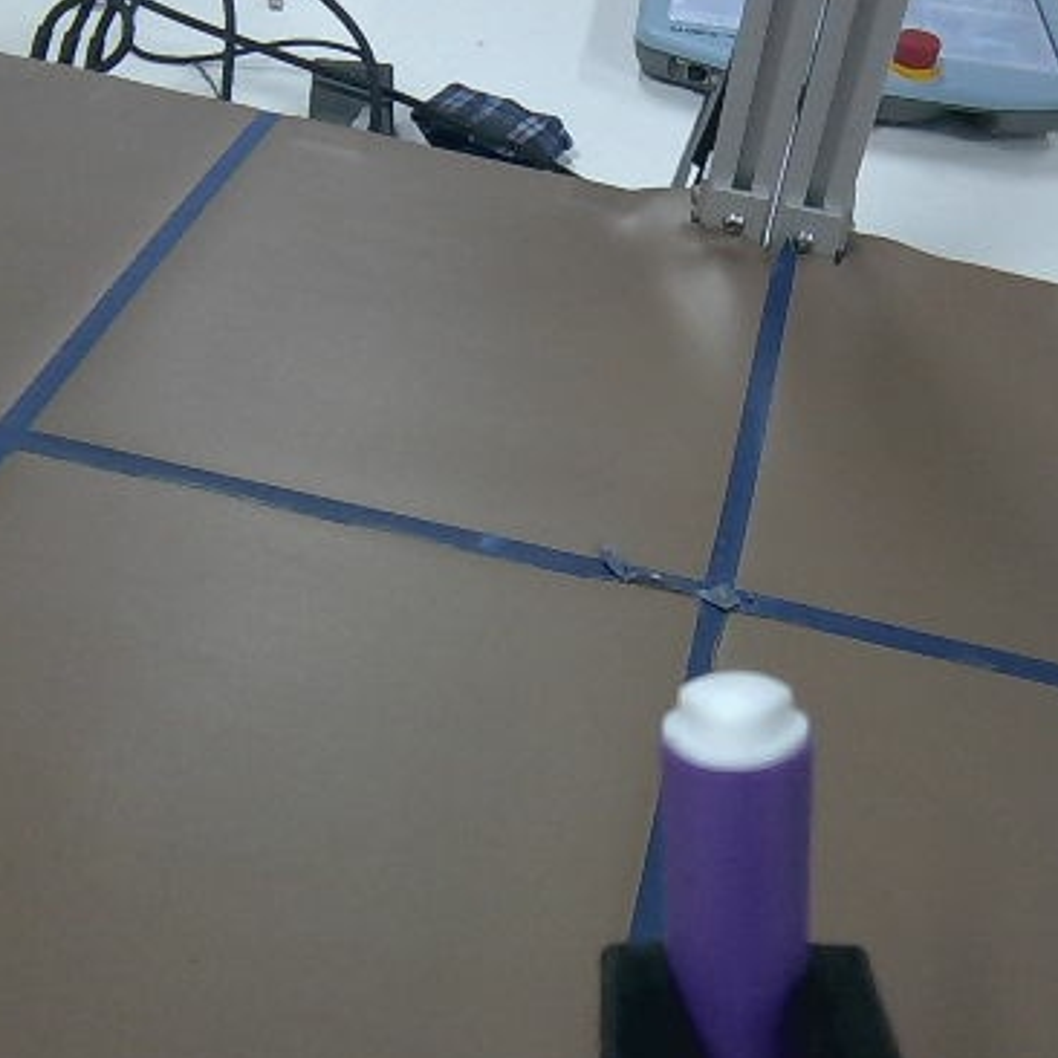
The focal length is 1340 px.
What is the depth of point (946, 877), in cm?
38.0
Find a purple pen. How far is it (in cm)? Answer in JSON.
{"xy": [732, 738], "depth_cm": 13.6}
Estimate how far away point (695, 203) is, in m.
0.584
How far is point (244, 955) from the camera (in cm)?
33.7
